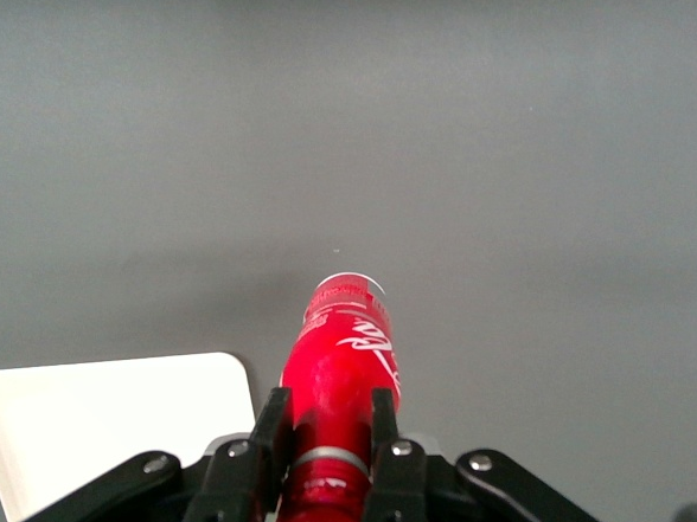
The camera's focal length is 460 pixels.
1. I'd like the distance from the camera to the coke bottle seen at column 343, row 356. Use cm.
16.2
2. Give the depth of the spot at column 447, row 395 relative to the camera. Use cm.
62.3
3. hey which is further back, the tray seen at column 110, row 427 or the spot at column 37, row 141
tray seen at column 110, row 427
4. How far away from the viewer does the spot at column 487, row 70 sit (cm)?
50.0
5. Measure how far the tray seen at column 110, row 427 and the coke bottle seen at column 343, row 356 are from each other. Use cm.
59.7
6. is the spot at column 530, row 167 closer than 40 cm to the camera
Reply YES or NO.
NO
